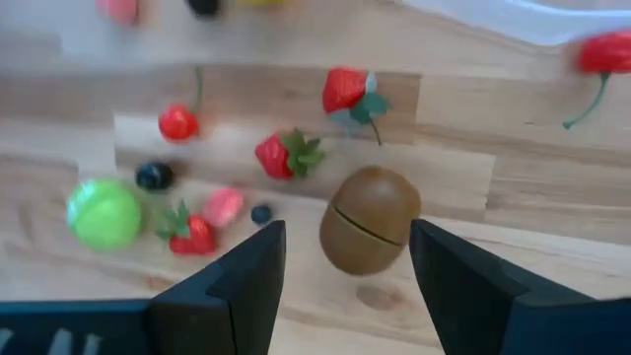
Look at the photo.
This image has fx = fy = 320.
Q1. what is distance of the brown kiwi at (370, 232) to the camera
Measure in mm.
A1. 173 mm

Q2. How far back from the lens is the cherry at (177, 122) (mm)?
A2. 217 mm

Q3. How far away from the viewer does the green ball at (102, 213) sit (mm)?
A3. 226 mm

